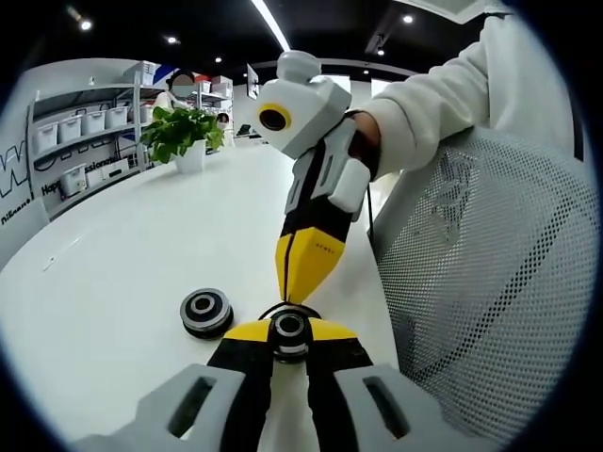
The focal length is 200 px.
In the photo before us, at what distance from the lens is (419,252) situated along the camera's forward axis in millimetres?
191

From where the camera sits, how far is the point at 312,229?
113 millimetres

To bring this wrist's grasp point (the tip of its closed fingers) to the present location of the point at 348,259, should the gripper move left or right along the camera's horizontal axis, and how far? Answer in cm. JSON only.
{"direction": "right", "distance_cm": 5.4}

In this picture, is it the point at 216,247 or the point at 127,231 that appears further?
the point at 127,231

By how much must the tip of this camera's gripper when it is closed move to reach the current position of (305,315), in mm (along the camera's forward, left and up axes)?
(15, -3, -2)

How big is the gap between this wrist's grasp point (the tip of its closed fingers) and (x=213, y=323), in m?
0.063

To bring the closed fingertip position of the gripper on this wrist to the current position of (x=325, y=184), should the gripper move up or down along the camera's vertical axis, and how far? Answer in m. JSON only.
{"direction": "up", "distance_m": 0.087}

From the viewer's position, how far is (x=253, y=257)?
0.727 ft

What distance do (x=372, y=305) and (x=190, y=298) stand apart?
6.05 inches

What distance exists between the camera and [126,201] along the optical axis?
0.448m

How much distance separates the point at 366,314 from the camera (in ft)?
0.491

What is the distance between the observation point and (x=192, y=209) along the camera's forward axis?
354 mm

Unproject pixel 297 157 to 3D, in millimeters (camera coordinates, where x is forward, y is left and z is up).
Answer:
(183, 0, 69)

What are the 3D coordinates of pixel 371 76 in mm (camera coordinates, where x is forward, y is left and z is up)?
(3994, -2054, 4211)

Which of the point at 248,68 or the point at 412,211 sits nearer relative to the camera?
the point at 412,211

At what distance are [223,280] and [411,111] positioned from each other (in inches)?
10.30

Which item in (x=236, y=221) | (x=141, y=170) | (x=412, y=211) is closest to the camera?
(x=412, y=211)

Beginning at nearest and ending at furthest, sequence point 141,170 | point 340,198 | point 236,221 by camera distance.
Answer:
point 340,198, point 236,221, point 141,170

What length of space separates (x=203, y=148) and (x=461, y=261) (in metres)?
0.878

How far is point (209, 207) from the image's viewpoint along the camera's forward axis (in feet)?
1.170

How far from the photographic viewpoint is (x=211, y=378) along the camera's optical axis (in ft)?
0.159

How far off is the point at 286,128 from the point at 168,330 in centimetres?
19.6

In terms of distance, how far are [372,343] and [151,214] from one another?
445 millimetres

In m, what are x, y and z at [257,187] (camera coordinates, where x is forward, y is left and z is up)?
(0.460, 0.093, 0.099)

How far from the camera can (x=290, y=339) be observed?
0.379ft

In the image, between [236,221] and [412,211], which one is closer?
[412,211]

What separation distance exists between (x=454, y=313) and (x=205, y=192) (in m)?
0.510
